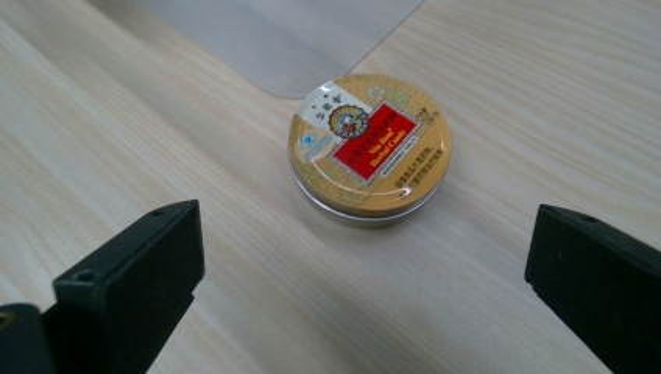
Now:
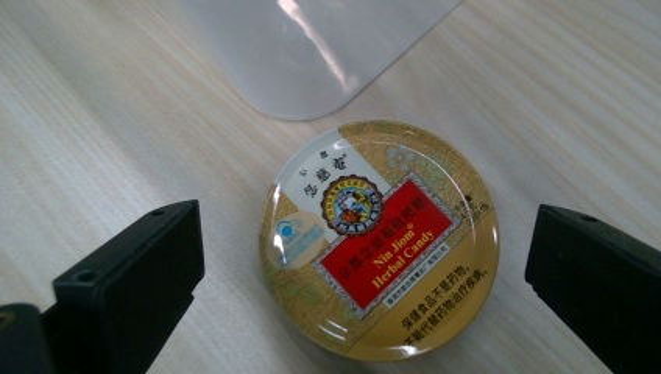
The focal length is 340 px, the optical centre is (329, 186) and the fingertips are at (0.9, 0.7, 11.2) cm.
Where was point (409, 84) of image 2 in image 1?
[374, 70]
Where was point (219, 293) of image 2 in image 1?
[254, 210]
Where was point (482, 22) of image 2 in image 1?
[416, 33]
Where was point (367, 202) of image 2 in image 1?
[359, 119]
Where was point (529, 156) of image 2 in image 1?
[463, 103]
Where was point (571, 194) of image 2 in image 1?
[497, 122]
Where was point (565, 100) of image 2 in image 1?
[479, 70]
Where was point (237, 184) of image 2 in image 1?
[262, 140]
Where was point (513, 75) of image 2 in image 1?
[442, 60]
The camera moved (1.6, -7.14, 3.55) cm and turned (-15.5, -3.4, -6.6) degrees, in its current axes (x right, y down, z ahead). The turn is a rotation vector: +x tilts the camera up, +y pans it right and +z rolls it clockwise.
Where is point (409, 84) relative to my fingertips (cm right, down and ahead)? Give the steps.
Match in image 1: (374, 70)
Lens distortion: small
Without the rotation = (374, 70) rotated by (15.5, 3.4, 6.6) degrees = (424, -40)
Disparity in y = -40 - 84 = -124 px
Pixels from centre = -40 - 186 = -226 px
Depth = (focal length * move down - pixels from centre * move ahead) / disparity = (340 * (-7.14) - (-226) * 3.55) / (-124) = (-2427.6 - (-802.3)) / (-124) = -1625.3 / (-124) = 13.1 cm
Right of the camera = (x - centre x) * depth / focal length = (409 - 329) * 13.1 / 340 = 3.1 cm
Down from the camera = (y - centre y) * depth / focal length = (84 - 186) * 13.1 / 340 = -3.9 cm
Offset = (right, down, depth) - fingertips = (3.1, -3.9, 13.1) - (0.9, 0.7, 11.2) = (2.2, -4.6, 1.9) cm
Between the fingers? no
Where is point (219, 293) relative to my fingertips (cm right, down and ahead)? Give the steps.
Match in image 1: (254, 210)
Lens distortion: small
Without the rotation = (254, 210) rotated by (15.5, 3.4, 6.6) degrees = (277, 110)
Disparity in y = 110 - 293 = -183 px
Pixels from centre = 110 - 186 = -76 px
Depth = (focal length * move down - pixels from centre * move ahead) / disparity = (340 * (-7.14) - (-76) * 3.55) / (-183) = (-2427.6 - (-269.8)) / (-183) = -2157.8 / (-183) = 11.8 cm
Right of the camera = (x - centre x) * depth / focal length = (219 - 329) * 11.8 / 340 = -3.8 cm
Down from the camera = (y - centre y) * depth / focal length = (293 - 186) * 11.8 / 340 = 3.7 cm
Offset = (right, down, depth) - fingertips = (-3.8, 3.7, 11.8) - (0.9, 0.7, 11.2) = (-4.7, 3.0, 0.6) cm
Between the fingers? no
